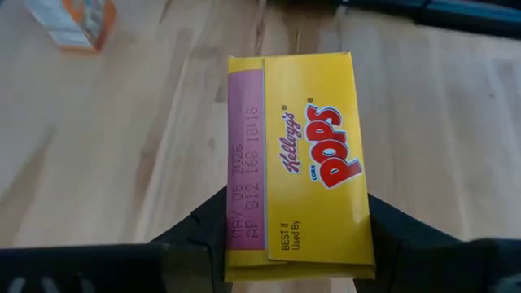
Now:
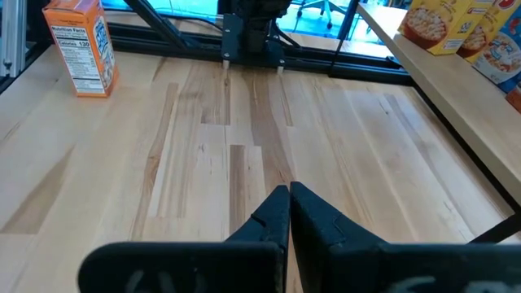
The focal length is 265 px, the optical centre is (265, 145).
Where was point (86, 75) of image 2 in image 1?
[61, 24]
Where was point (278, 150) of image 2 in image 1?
hidden
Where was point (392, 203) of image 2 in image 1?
hidden
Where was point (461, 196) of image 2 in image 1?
out of view
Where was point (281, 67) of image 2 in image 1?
[343, 8]
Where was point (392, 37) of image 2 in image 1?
out of view
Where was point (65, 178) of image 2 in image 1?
[41, 179]
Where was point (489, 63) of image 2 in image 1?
out of view
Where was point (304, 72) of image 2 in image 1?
[378, 12]
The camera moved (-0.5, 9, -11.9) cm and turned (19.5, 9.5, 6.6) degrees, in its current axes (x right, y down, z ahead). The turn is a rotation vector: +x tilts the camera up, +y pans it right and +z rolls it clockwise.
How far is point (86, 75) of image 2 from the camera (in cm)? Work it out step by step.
In image 1: (61, 24)
Lens distortion: small
With the camera's turn undone = (61, 24) rotated by (-19.5, -9.5, -6.6) degrees = (-7, 139)
Parallax in x = -7 - 86 = -93 px
Pixels from centre = -7 - 265 = -272 px
Depth = (focal length * move right - pixels from centre * move ahead) / parallax = (265 * (-0.5) - (-272) * (-11.9)) / (-93) = (-132.5 - 3236.8) / (-93) = -3369.3 / (-93) = 36.2 cm
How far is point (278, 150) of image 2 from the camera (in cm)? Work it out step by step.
In image 1: hidden, so can't triangulate
Estimated depth: about 38.3 cm
